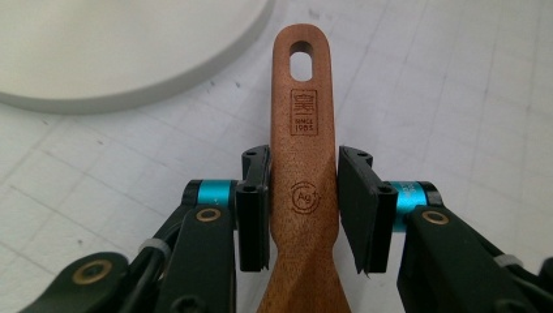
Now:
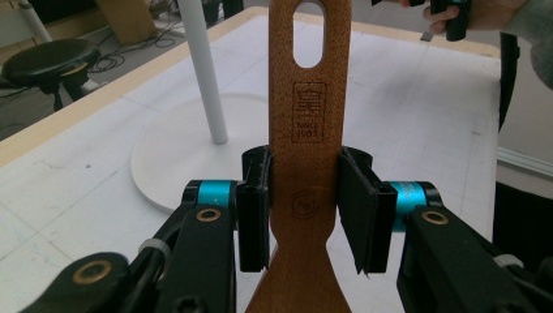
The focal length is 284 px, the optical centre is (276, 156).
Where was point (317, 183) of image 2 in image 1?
moved
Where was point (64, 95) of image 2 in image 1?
out of view
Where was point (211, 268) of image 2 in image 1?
on the gripper
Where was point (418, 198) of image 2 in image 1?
on the gripper
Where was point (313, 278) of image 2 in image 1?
moved
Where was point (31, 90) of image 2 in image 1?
out of view
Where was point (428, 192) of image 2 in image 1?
on the gripper
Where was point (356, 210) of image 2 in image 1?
on the gripper
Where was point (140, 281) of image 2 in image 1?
on the gripper
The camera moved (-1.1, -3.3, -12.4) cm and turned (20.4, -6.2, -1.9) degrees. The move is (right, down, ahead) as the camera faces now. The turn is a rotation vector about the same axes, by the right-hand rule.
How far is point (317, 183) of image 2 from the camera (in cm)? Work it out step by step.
Same point in image 1: it moved, so can't triangulate
Depth ≈ 10.1 cm
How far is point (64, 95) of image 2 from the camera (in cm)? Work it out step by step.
Same point in image 1: out of view, so can't triangulate
Depth ≈ 121.6 cm
